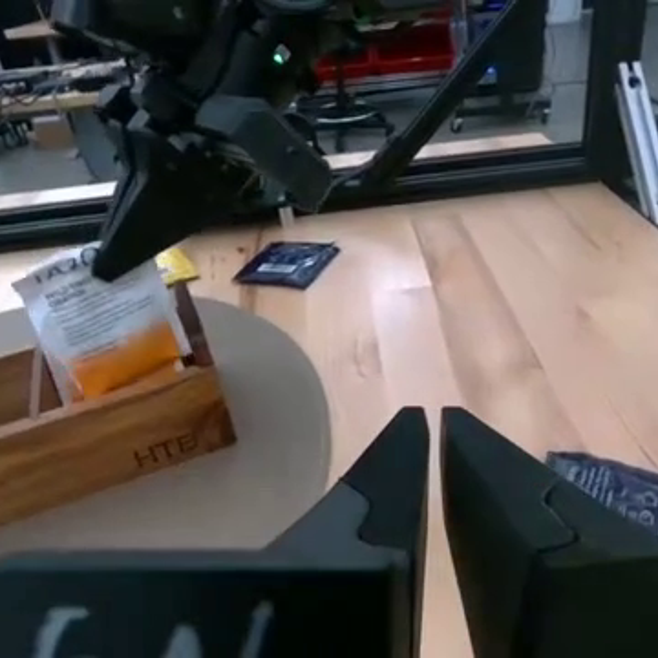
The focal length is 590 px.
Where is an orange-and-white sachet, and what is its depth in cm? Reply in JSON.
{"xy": [105, 320], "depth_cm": 28.9}
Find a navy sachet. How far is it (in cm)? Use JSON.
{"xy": [638, 498], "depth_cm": 25.1}
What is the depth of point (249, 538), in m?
0.258
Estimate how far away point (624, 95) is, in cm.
51.5
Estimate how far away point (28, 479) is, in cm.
26.8
